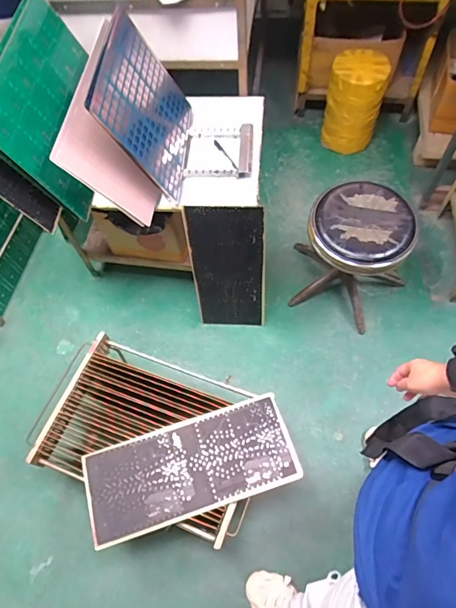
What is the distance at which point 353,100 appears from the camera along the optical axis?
5.199 ft

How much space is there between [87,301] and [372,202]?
3.442ft

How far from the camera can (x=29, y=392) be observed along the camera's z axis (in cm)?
141.1

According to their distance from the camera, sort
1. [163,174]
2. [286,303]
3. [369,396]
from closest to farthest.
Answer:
[163,174] < [369,396] < [286,303]

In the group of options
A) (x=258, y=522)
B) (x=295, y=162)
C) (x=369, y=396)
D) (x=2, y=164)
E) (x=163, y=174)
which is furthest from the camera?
(x=295, y=162)

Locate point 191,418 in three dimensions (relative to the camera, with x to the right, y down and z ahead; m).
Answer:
(-0.101, 0.314, 1.126)

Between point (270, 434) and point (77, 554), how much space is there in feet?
2.18

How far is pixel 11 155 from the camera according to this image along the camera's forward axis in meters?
0.91

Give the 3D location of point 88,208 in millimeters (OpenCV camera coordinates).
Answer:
(-371, -253, 1093)

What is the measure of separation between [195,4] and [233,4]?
0.338 ft

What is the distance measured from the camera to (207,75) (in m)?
1.23

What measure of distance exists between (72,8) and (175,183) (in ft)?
1.78

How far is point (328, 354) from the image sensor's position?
1.40 m

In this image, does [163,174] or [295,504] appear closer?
[163,174]

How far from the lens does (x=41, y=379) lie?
56.55 inches

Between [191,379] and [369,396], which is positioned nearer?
[191,379]

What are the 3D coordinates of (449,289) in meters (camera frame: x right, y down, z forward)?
(0.786, -0.051, 1.461)

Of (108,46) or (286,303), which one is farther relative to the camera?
(286,303)

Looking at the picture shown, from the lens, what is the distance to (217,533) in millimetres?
1016

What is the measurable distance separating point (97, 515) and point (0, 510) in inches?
17.08

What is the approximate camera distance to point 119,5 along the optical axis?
1072mm

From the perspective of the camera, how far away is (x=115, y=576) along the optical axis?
1.15m

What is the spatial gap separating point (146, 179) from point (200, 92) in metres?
0.43
